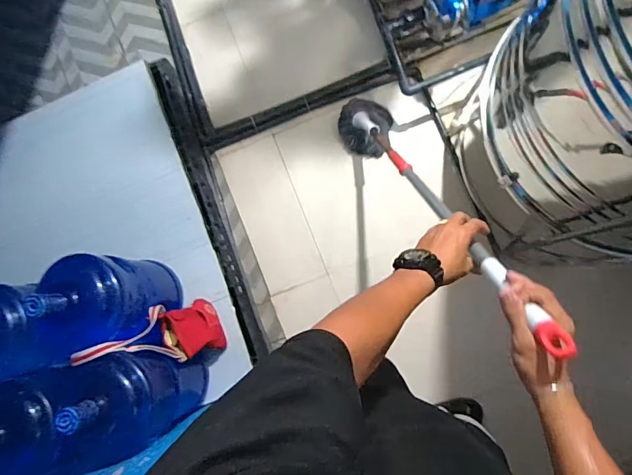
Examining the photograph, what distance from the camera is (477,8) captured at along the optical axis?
1.368 meters

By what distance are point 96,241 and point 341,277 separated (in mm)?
952

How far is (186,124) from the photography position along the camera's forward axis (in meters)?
1.480

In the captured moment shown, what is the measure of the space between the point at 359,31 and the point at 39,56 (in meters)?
1.280

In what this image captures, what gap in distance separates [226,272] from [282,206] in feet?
1.140

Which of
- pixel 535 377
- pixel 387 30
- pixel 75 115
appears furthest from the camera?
pixel 75 115

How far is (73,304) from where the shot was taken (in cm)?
96.9

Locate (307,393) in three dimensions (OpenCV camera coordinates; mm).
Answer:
(-7, 118, 310)

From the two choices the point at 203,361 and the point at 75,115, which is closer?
the point at 203,361

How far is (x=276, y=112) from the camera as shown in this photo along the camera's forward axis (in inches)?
60.99

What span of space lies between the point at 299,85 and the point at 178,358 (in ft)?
3.835

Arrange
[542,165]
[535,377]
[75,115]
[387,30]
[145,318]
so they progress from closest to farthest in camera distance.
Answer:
[535,377]
[542,165]
[145,318]
[387,30]
[75,115]

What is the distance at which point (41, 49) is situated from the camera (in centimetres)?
162.7

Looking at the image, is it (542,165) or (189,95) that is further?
(189,95)

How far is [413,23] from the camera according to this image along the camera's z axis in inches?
54.65

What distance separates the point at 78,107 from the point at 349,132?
1.007 m

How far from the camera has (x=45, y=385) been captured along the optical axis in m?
1.021

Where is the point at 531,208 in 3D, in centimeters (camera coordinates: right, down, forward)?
(56.2, -7.6, 106.9)

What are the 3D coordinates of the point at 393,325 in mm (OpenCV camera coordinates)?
(91, 102, 476)

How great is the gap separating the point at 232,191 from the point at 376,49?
0.825 m

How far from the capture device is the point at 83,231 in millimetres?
1576

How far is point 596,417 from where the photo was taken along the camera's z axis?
1.492 metres

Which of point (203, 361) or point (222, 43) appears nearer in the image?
point (203, 361)
